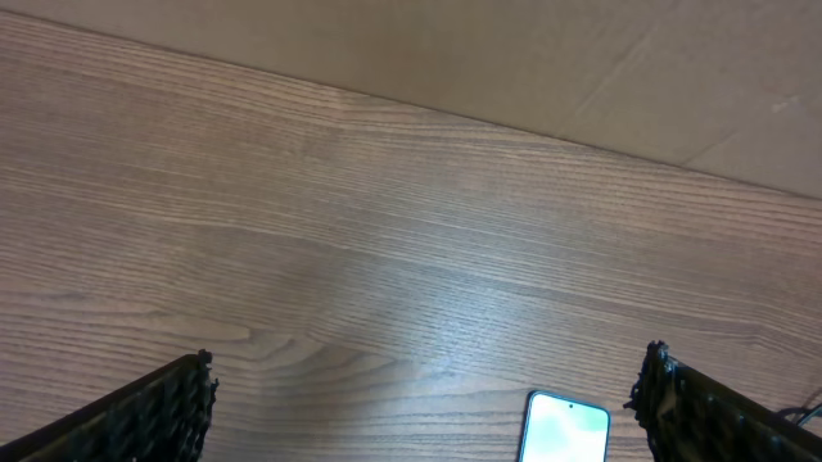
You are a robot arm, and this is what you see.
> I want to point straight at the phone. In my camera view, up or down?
down
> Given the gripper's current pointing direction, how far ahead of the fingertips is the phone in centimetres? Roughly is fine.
19
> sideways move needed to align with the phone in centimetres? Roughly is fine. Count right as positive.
14
